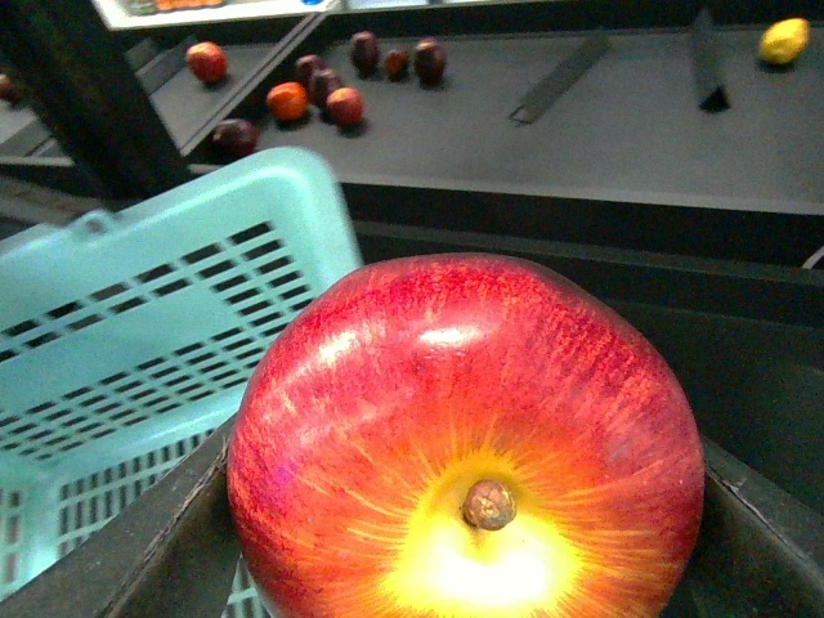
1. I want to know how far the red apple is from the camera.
About 6.5 cm
